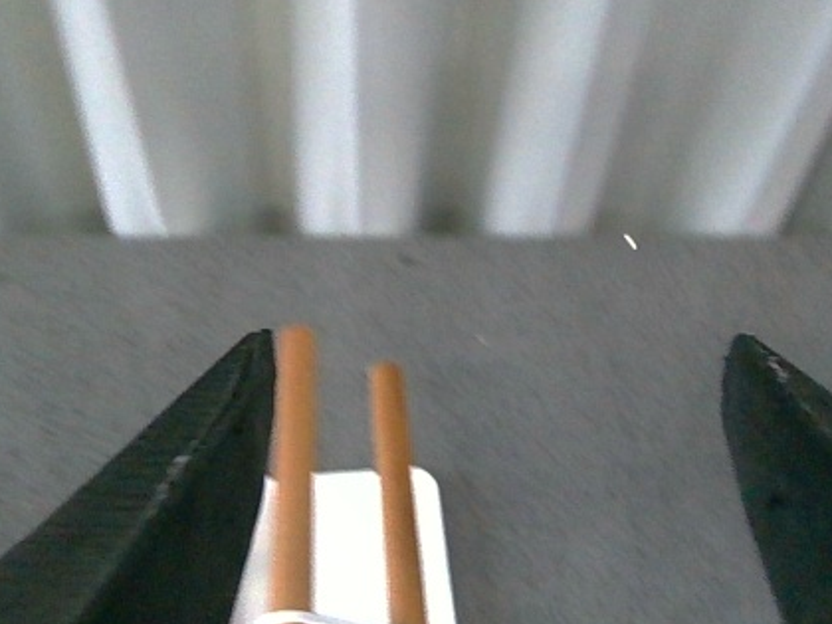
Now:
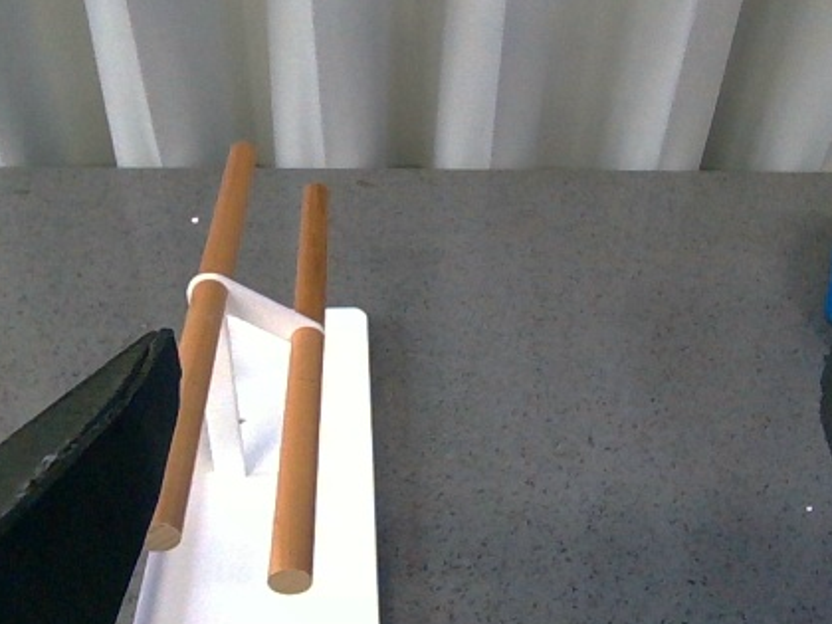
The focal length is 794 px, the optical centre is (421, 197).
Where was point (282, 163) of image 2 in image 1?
[308, 232]
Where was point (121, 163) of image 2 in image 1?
[117, 231]
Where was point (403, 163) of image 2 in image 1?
[445, 223]
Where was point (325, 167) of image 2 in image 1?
[361, 237]
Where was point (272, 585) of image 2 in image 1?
out of view
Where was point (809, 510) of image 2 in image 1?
out of view
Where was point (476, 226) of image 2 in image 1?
[542, 324]
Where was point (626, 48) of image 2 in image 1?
[718, 105]
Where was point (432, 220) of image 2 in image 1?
[490, 315]
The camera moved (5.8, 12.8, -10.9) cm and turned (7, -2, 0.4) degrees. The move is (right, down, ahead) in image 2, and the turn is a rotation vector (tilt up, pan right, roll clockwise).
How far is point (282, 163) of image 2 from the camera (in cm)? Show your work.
In image 1: (308, 232)
Lens distortion: small
With the camera's turn undone = (308, 232) rotated by (-7, 2, -0.4) degrees = (335, 331)
Parallax in y = 331 - 163 = 168 px
Pixels from centre = 331 - 197 = 134 px
Depth = (focal length * move down - pixels from centre * move ahead) / parallax = (794 * 12.8 - 134 * (-10.9)) / 168 = (10163.2 - (-1460.6)) / 168 = 11623.8 / 168 = 69.2 cm
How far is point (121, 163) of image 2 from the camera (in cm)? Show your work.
In image 1: (117, 231)
Lens distortion: small
With the camera's turn undone = (117, 231) rotated by (-7, 2, -0.4) degrees = (145, 330)
Parallax in y = 330 - 163 = 167 px
Pixels from centre = 330 - 197 = 133 px
Depth = (focal length * move down - pixels from centre * move ahead) / parallax = (794 * 12.8 - 133 * (-10.9)) / 167 = (10163.2 - (-1449.7)) / 167 = 11612.9 / 167 = 69.5 cm
